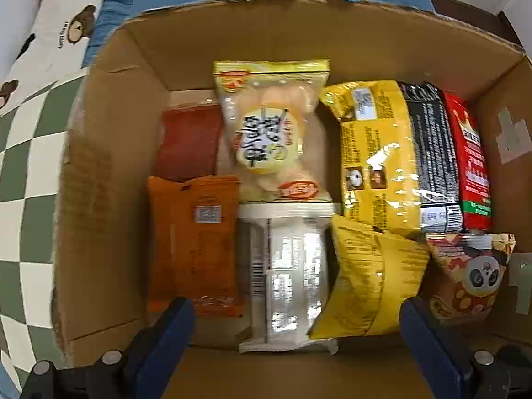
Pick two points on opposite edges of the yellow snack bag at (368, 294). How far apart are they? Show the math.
True size: about 6.9 cm
Endpoints: (361, 335), (381, 232)
Size in the image = sqrt((381 - 361)^2 + (335 - 232)^2) = 105 px
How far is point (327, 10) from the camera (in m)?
0.15
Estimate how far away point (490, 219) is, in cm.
22.0
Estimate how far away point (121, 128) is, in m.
0.17
